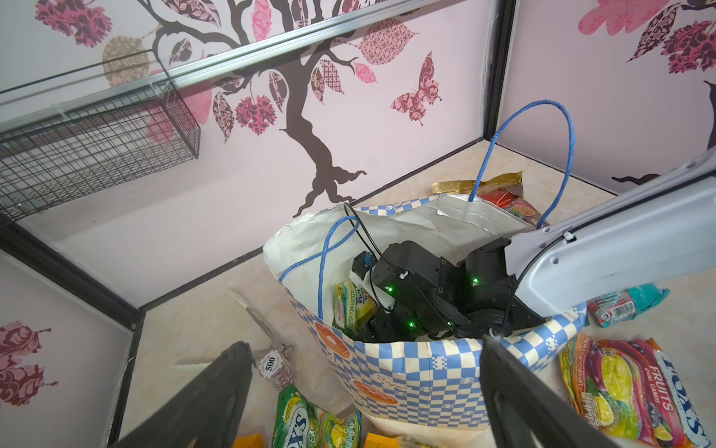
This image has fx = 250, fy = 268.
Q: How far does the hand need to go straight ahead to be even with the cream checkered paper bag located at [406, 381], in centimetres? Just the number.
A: 5.8
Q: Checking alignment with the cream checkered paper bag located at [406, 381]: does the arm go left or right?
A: right
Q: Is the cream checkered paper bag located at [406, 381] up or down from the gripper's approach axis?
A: down
